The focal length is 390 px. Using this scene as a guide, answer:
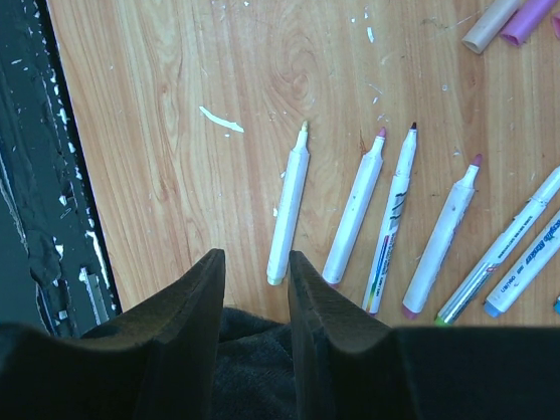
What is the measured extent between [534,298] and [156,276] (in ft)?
0.857

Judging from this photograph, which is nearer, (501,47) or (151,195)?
(501,47)

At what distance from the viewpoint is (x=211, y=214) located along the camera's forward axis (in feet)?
0.910

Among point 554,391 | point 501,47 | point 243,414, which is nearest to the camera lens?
point 554,391

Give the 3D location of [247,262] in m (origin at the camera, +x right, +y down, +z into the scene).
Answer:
(-0.023, 0.038, 0.281)

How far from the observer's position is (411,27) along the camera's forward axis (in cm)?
22.7

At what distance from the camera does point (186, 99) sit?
0.261m

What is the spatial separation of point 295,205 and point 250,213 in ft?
0.107

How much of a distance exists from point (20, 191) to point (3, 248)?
0.053 metres

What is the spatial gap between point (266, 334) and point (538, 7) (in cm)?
23.4

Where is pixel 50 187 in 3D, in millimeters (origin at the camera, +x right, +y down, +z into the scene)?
(-177, -17, 296)

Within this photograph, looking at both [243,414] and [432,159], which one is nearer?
[243,414]

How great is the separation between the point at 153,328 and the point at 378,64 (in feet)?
0.691

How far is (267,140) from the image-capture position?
258 millimetres

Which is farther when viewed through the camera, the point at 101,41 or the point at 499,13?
the point at 101,41

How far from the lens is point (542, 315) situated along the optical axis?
25.2 cm

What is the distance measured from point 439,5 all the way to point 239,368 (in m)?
0.232

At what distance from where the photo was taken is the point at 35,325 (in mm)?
324

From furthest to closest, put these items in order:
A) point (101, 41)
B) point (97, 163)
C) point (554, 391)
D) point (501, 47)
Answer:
point (97, 163) > point (101, 41) > point (501, 47) > point (554, 391)

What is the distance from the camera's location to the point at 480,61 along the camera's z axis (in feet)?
0.739

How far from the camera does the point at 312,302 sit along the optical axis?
0.094 m

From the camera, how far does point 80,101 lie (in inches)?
10.84

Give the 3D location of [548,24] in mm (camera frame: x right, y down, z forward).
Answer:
(147, -102, 215)
